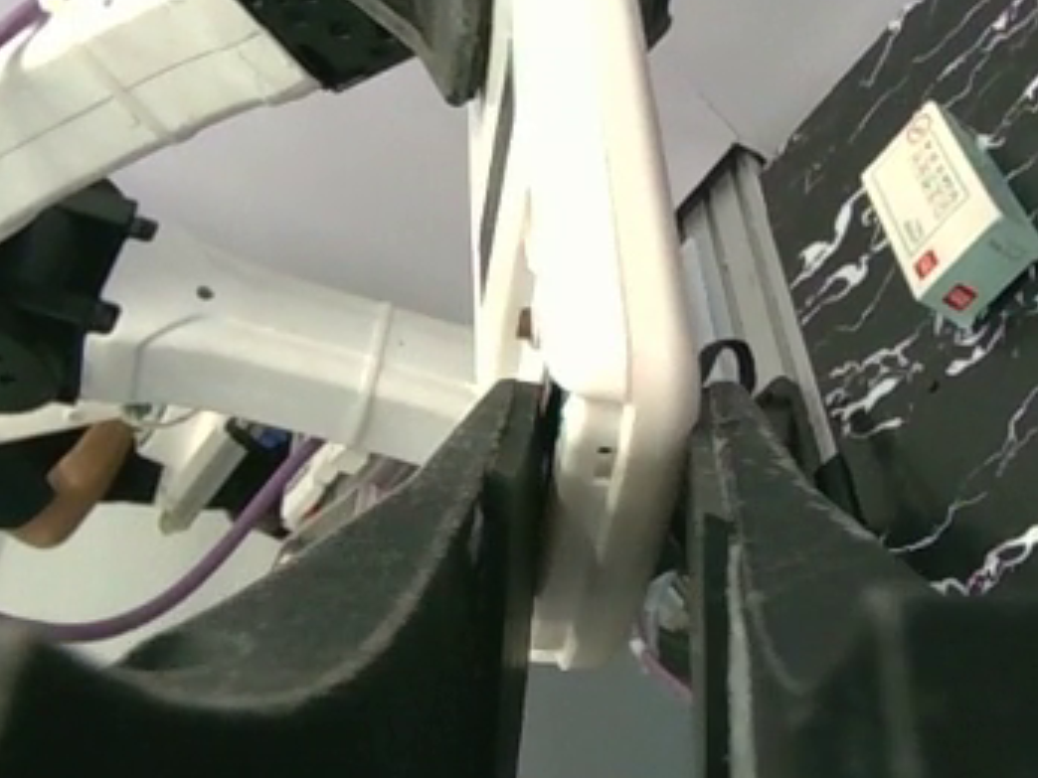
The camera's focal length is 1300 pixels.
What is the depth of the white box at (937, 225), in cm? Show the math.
Real size: about 6.4 cm
Endpoints: (899, 263), (998, 168)
Size in the image = sqrt((998 - 899)^2 + (263 - 168)^2) = 137 px
Distance from the camera = focal length * real size / size in the image = 1300 * 6.4 / 137 = 60.7 cm
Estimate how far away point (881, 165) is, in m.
0.669
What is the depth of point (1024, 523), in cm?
52.2
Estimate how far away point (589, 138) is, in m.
0.144
